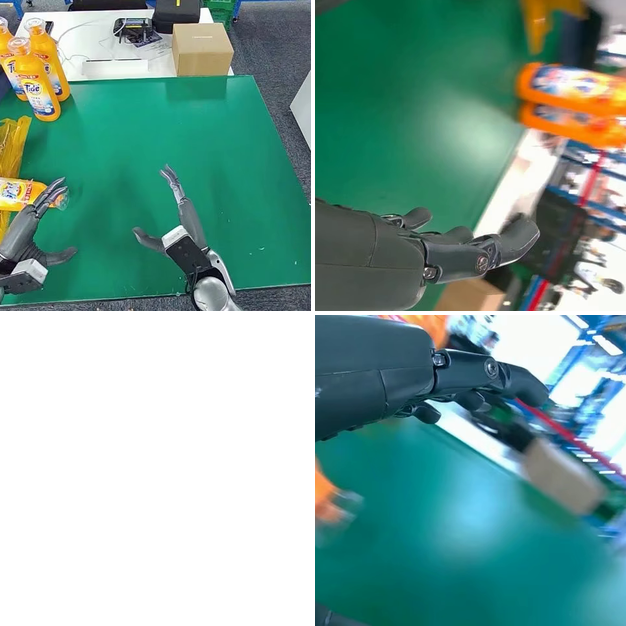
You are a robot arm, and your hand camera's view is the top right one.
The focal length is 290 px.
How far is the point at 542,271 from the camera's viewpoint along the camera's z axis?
137.9 centimetres

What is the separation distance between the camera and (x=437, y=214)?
0.572m

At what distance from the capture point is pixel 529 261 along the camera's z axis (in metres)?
1.388

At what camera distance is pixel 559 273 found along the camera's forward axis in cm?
138.2

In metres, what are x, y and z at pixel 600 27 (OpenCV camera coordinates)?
(0.305, -0.301, 0.680)

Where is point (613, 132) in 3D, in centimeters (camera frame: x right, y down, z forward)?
(31.6, -5.1, 63.8)

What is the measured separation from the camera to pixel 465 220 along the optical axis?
69.5cm

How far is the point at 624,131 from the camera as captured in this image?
0.643 metres

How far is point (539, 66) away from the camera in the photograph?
2.164ft

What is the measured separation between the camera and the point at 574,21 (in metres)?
0.713

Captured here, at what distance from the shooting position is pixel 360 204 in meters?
0.390
